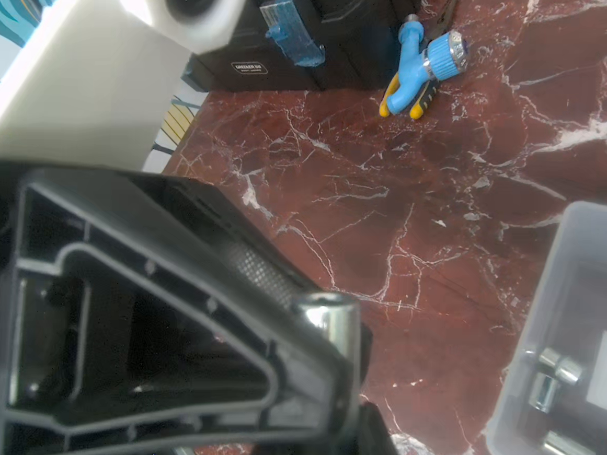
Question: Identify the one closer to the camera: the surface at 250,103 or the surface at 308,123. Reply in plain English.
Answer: Comparing how far the surface at 250,103 and the surface at 308,123 are from the camera, the nearer is the surface at 308,123.

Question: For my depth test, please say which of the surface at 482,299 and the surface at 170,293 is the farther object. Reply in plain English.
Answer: Between the surface at 482,299 and the surface at 170,293, the one lying at greater depth is the surface at 482,299.

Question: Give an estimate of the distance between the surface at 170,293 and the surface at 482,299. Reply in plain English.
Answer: The 3D distance between the surface at 170,293 and the surface at 482,299 comes to 0.267 m.

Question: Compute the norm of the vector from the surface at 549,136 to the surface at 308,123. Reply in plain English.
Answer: As the crow flies, the surface at 549,136 to the surface at 308,123 is 0.269 m.

